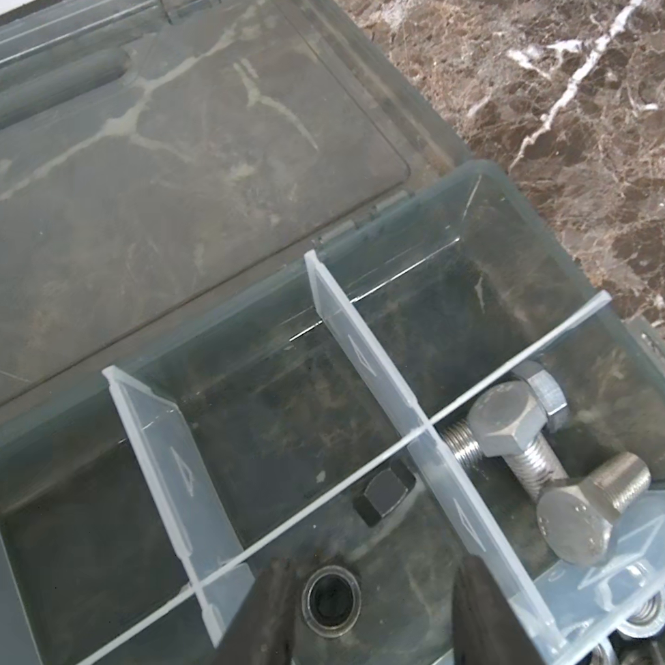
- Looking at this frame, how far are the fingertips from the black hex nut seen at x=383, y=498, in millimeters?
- 65 mm
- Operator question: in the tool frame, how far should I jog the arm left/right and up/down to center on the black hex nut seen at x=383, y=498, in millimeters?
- right 4 mm, then down 35 mm
